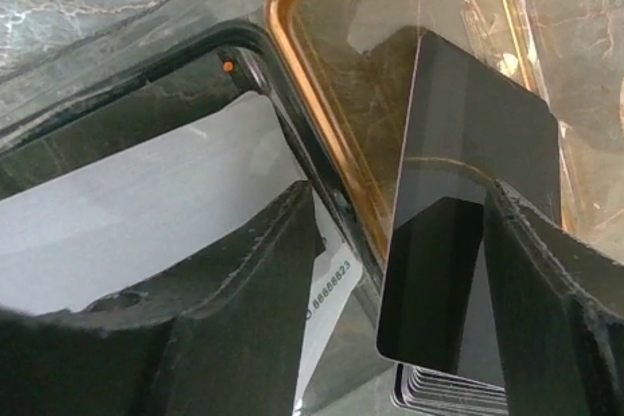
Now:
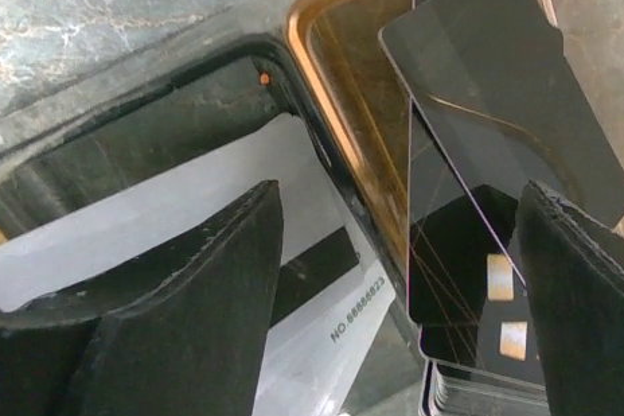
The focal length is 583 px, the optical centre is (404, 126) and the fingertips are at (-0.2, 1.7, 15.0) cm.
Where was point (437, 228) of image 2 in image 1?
[420, 224]
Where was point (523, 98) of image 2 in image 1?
[498, 88]
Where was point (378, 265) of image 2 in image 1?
[347, 252]
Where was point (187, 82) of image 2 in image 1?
[160, 75]
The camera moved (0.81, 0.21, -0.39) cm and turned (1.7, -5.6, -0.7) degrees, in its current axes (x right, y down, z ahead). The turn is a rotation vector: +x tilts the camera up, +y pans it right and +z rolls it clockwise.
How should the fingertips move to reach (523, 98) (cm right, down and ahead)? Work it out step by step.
In image 1: (498, 88)
Lens distortion: small
With the camera's turn undone = (498, 88) rotated by (-1.7, 5.6, 0.7) degrees = (558, 106)
Parallax in x = 558 − 523 = 35 px
Pixels from centre = 558 − 404 = 154 px
Depth = (focal length × move right − pixels from centre × move ahead) / parallax = (583 × 0.81 − 154 × (-0.39)) / 35 = (472.23 − (-60.06)) / 35 = 532.29 / 35 = 15.2 cm
Right of the camera = (x − centre x) × depth / focal length = (523 − 404) × 15.2 / 583 = 3.1 cm
Down from the camera = (y − centre y) × depth / focal length = (98 − 126) × 15.2 / 583 = -0.7 cm
From the fingertips = (right, down, depth) − fingertips = (3.1, -0.7, 15.2) − (-0.2, 1.7, 15.0) = (3.3, -2.4, 0.2) cm
If I closed now, would that point be between the fingertips? no
